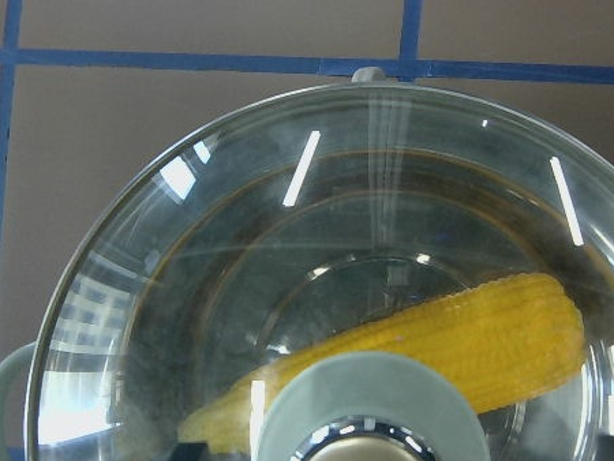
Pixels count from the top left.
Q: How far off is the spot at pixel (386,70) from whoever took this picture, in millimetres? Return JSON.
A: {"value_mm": 355}
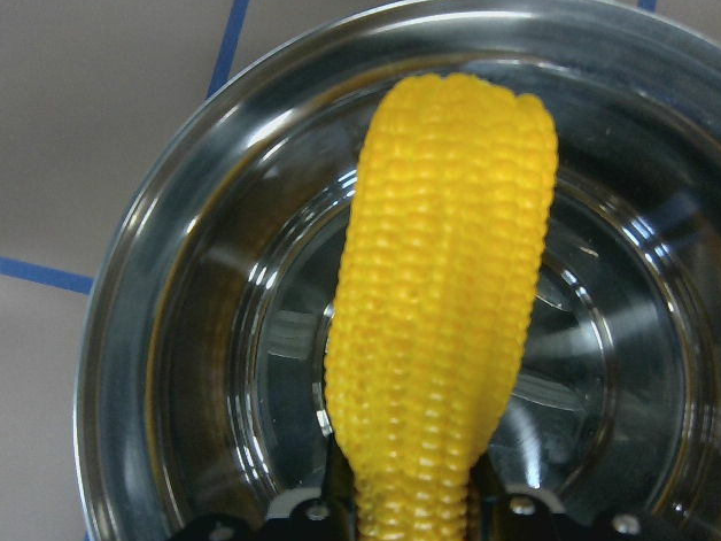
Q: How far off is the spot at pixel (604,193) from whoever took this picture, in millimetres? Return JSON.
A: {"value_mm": 208}
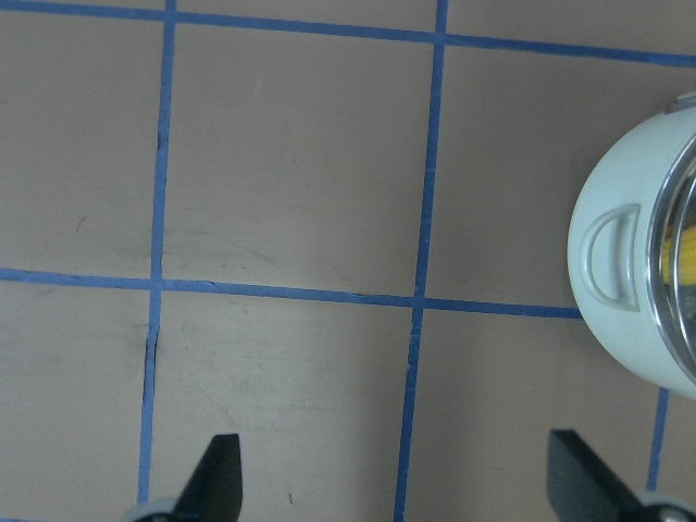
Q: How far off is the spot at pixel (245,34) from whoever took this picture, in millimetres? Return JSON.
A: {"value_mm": 441}
